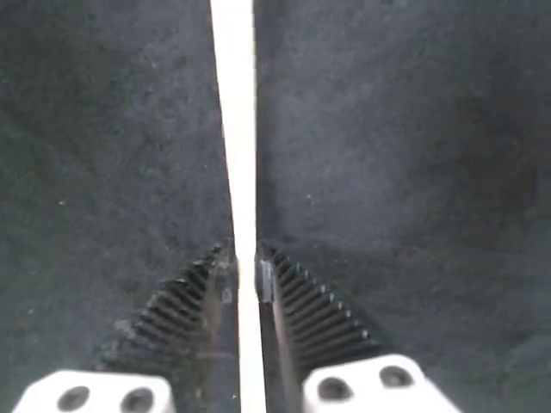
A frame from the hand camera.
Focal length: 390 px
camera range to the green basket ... Can't see any green basket
